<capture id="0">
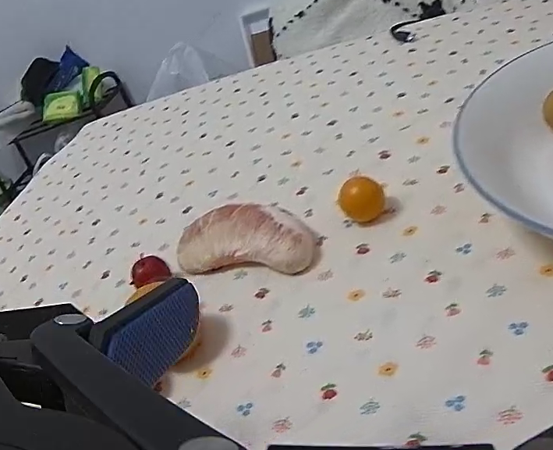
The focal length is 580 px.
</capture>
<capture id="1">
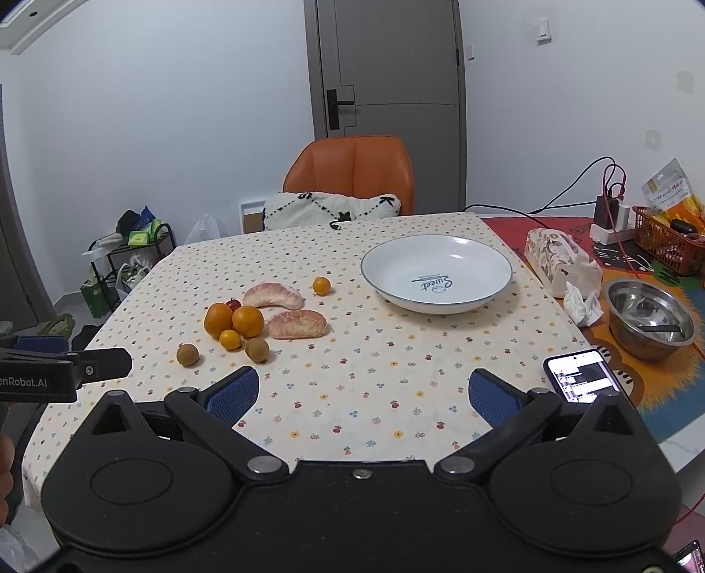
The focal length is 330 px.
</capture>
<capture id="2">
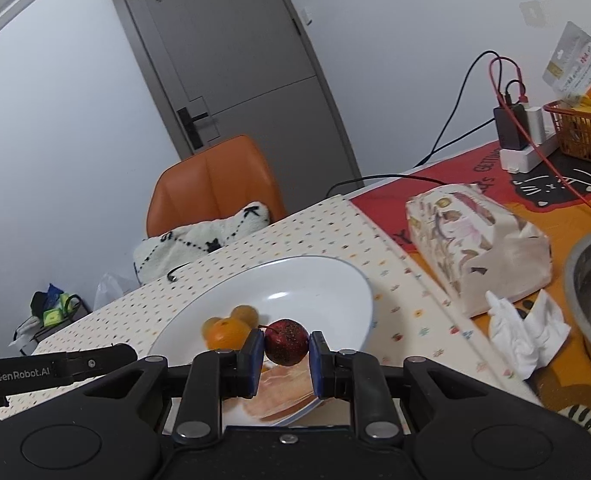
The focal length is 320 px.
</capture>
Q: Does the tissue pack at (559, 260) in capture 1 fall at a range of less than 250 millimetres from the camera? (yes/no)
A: no
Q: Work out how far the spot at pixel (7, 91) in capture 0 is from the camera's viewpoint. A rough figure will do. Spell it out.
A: two thousand one hundred sixty-nine millimetres
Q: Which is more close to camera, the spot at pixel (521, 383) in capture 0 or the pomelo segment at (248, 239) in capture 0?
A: the spot at pixel (521, 383) in capture 0
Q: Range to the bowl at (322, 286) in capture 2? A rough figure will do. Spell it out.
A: two hundred ninety-two millimetres
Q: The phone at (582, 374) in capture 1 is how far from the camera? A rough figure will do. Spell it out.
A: two hundred seventy-three millimetres
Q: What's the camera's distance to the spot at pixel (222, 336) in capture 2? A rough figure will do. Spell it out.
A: two hundred fifty-four millimetres
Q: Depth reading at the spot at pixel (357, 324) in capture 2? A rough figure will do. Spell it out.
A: two hundred twenty-two millimetres
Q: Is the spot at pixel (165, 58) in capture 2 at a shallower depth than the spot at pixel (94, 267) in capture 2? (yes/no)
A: yes
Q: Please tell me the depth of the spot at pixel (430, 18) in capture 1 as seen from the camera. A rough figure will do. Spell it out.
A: one thousand three hundred ninety-five millimetres
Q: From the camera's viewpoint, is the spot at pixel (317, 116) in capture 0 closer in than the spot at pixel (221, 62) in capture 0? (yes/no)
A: yes
